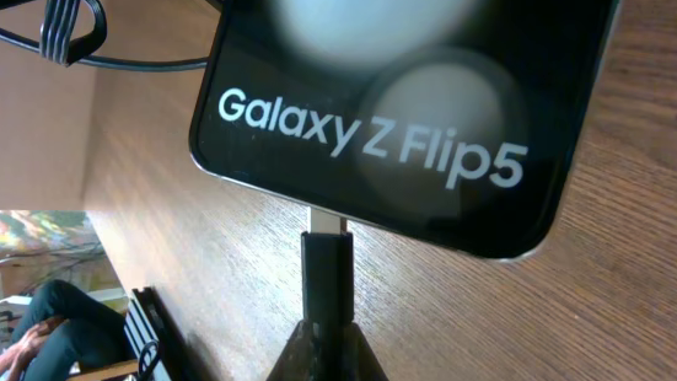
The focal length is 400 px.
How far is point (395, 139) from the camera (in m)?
0.070
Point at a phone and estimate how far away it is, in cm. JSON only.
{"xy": [395, 92], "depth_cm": 7.0}
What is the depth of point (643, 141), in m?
0.140
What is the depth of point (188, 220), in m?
0.400
